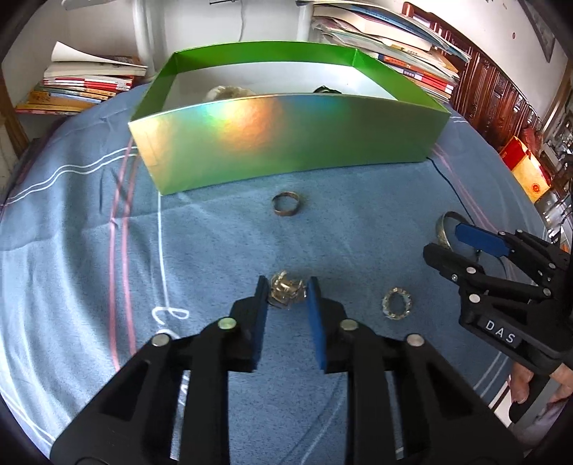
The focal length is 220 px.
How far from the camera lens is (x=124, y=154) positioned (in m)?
0.181

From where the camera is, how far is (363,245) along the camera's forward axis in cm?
14.9

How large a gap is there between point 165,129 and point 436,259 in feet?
0.657

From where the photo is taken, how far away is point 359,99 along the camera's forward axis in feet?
0.414

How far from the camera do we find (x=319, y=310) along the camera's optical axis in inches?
3.44

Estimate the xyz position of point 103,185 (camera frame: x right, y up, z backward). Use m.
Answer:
(-0.181, 0.042, -0.159)

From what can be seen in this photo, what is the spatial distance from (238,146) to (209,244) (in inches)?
2.69

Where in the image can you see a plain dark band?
(285,202)

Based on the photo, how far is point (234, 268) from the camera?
0.133m

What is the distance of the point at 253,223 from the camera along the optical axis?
15.1 centimetres

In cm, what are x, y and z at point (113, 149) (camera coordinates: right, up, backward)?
(-20.0, 9.0, -18.5)

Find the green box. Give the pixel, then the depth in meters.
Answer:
(286, 142), 0.148 meters

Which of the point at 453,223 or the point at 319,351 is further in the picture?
the point at 453,223

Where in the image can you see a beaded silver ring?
(396, 304)

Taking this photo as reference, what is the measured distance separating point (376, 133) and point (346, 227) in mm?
83

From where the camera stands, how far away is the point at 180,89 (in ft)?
0.742

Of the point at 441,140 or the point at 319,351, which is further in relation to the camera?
the point at 441,140

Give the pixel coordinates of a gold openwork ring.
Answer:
(285,288)

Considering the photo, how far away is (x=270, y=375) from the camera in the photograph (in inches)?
3.97

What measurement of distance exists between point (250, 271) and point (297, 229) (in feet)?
0.144
